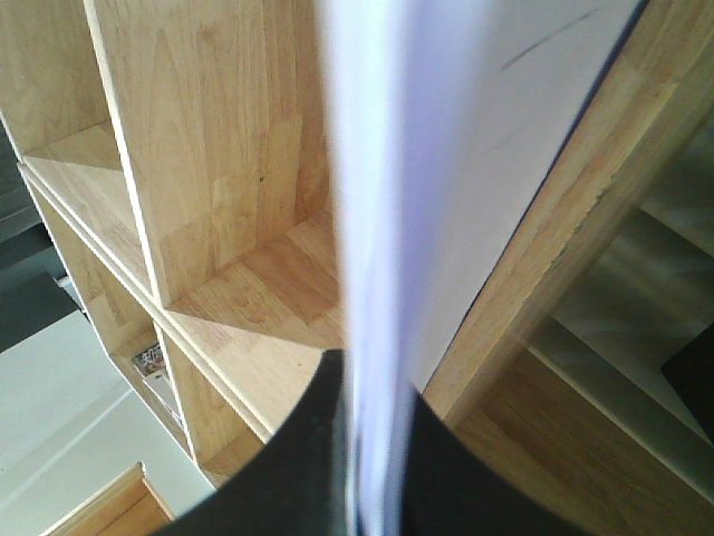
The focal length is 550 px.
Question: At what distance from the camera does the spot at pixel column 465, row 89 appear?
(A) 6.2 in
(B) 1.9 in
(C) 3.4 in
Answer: (A) 6.2 in

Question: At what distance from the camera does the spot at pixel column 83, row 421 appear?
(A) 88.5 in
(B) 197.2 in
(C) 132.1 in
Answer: (A) 88.5 in

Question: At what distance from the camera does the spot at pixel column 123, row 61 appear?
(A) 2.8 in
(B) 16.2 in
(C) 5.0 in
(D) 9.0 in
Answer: (B) 16.2 in

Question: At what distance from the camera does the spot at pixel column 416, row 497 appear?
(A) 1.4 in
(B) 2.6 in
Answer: (B) 2.6 in

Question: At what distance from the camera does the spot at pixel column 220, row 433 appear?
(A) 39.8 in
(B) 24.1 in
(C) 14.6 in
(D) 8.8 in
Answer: (A) 39.8 in

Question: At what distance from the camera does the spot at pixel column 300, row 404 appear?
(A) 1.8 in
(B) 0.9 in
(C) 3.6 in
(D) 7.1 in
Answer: (C) 3.6 in

